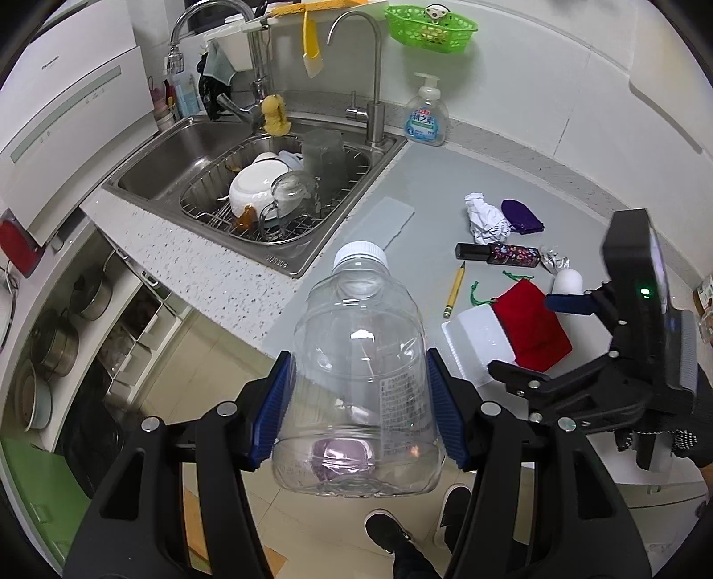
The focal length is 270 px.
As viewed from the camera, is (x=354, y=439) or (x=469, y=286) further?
(x=469, y=286)

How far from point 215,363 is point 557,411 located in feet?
4.073

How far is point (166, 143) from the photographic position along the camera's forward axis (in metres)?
0.622

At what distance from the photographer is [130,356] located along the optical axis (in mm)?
840

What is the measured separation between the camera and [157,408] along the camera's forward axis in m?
0.934

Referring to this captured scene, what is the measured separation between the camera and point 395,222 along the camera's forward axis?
364 mm

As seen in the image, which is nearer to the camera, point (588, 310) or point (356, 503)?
point (588, 310)

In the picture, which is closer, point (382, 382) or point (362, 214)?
point (382, 382)

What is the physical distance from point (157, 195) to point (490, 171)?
90.6 centimetres

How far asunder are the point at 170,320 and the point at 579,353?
138.2 cm

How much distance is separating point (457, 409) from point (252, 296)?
0.277 m

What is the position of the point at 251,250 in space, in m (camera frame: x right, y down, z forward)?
(-0.137, -0.051, 0.337)

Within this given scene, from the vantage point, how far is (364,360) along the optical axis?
10.0 centimetres

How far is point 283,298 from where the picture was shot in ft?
0.996

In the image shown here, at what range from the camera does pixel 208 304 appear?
0.976ft

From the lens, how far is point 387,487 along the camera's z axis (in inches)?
3.04

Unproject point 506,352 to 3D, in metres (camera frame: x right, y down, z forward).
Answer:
(0.144, 0.061, 0.230)
